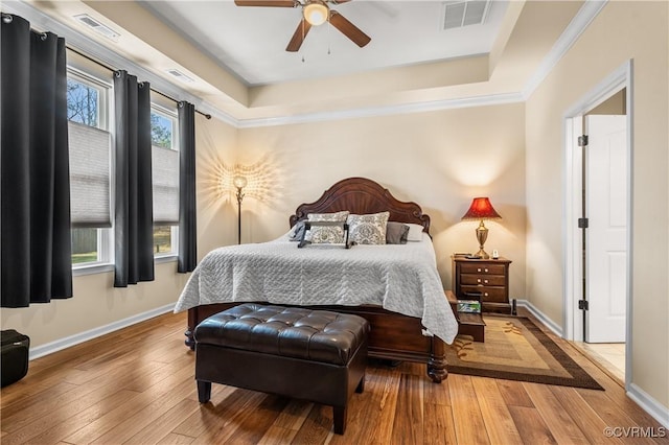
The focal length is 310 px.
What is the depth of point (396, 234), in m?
3.711
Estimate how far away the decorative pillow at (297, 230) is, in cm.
387.7
